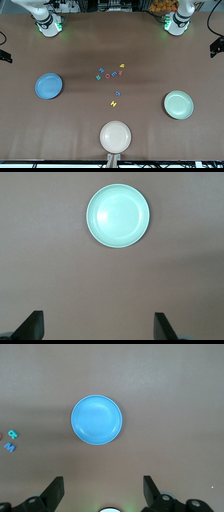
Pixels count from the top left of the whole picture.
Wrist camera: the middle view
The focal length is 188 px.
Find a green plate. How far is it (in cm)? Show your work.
Position in the image: (118, 215)
Edges: (86, 216), (149, 216)
Size in pixels = 149 − 86 = 63 px
True size ≈ 20.2 cm
Distance from the camera = focal length × true size / size in pixels = 188 × 20.2 / 63 = 60.3 cm
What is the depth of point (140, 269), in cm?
63.8
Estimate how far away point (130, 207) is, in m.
0.608
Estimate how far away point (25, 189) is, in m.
0.631
